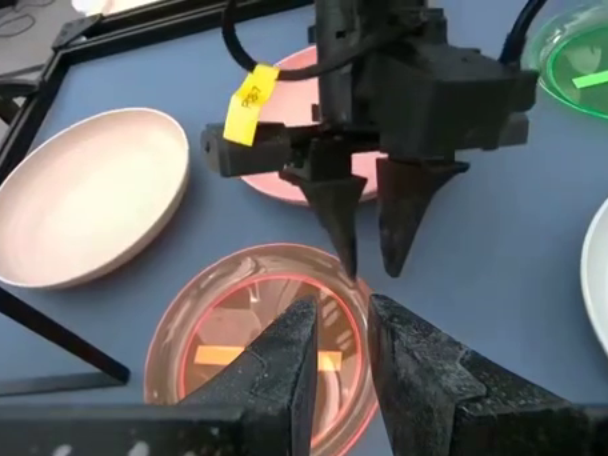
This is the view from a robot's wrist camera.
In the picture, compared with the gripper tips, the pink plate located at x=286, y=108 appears higher.
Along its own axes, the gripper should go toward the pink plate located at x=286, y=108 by 0.032m to the left and 0.038m up.
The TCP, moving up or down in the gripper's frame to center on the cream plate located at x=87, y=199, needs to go 0.042m down.
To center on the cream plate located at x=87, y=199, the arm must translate left.
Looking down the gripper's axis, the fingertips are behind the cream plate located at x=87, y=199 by 0.294m.
